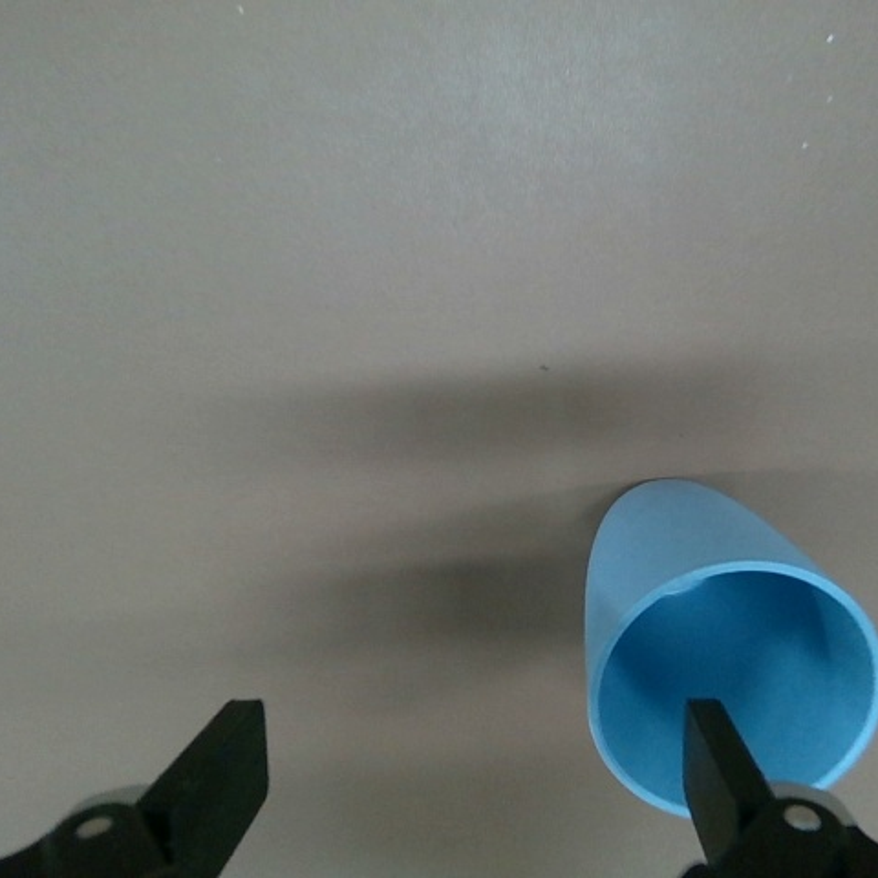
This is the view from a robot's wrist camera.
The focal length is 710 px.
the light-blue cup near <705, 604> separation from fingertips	13 cm
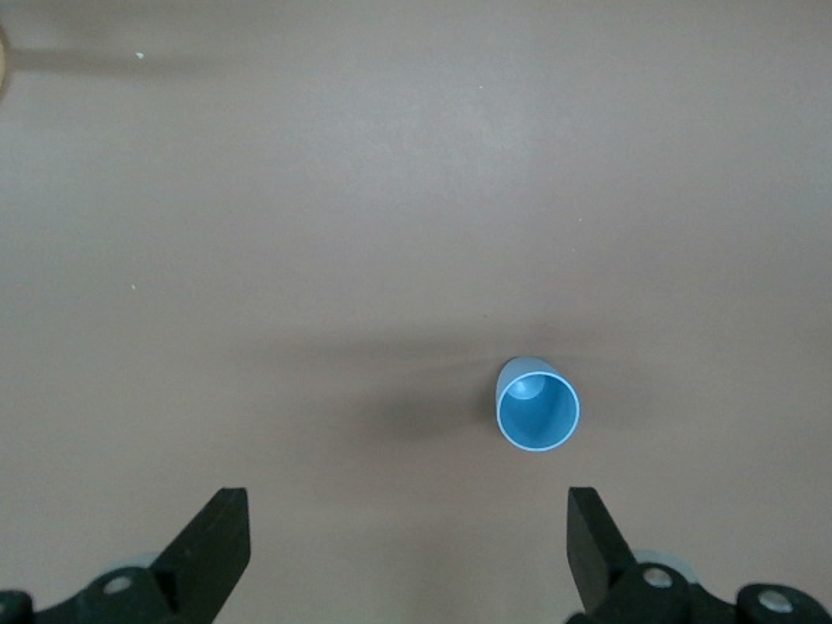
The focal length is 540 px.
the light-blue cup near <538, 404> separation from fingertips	45 cm
